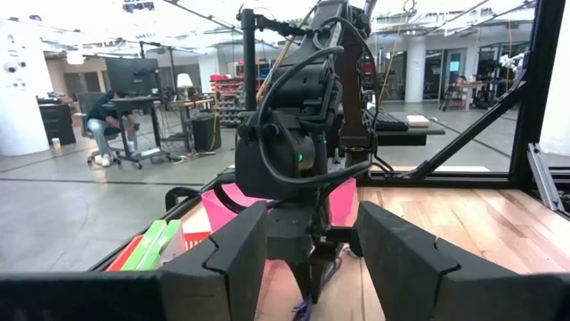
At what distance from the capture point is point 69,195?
3046mm

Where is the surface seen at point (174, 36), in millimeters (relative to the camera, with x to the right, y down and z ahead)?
(-1855, -2053, 4671)

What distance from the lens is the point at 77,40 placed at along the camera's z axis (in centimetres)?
445.5

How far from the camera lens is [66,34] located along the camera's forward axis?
14.451 feet

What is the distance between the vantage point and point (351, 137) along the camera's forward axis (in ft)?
2.160

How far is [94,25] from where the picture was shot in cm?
440.5

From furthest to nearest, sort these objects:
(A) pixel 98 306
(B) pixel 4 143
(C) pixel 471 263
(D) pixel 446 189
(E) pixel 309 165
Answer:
(B) pixel 4 143 > (D) pixel 446 189 > (E) pixel 309 165 > (C) pixel 471 263 > (A) pixel 98 306

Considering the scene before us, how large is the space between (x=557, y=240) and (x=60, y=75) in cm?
608.8

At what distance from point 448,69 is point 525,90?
4766mm

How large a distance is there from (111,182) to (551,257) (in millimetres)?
3857

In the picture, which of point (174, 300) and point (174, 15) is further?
point (174, 15)

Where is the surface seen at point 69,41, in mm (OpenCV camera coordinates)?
(-3411, -1879, 4444)

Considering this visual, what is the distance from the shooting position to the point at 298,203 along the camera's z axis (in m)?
0.306

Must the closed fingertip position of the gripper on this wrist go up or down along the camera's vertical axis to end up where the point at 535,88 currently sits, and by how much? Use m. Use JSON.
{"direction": "up", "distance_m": 0.172}

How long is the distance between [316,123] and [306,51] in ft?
0.425

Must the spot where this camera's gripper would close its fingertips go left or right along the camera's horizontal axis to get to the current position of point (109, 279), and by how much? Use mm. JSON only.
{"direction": "left", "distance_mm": 31}

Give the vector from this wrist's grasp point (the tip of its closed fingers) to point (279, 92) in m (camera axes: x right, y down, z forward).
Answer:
(-0.019, -0.093, 0.196)

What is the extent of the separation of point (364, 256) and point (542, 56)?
2.377ft

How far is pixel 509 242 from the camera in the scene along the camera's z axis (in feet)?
1.512

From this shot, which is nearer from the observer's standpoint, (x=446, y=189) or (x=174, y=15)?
(x=446, y=189)

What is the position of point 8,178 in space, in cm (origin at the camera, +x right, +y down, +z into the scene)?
(-355.6, 21.2, 363.5)

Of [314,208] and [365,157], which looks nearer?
[314,208]

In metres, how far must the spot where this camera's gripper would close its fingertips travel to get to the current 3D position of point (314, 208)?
0.193

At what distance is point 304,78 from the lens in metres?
0.305

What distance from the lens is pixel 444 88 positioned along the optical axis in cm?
471.6

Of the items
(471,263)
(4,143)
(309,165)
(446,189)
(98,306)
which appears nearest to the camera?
(98,306)

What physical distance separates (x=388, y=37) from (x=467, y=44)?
1274 mm
